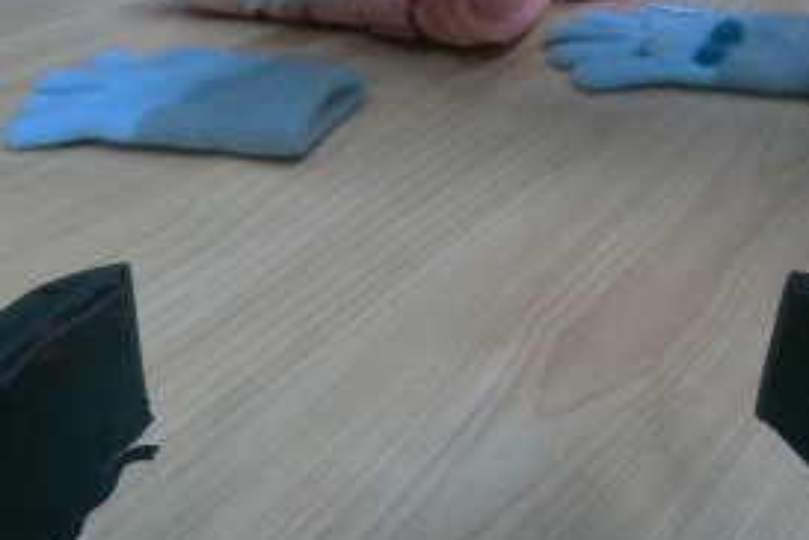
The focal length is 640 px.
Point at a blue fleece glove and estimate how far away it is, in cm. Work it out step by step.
Location: (194, 99)
Opposite edges: (32, 96), (355, 107)
Apparent span = sqrt((355 - 32)^2 + (107 - 96)^2) = 323 px
Physical span: about 13.3 cm
Depth = focal length * physical span / apparent span = 640 * 13.3 / 323 = 26.4 cm
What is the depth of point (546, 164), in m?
0.220
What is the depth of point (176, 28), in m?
0.324
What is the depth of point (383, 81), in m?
0.270
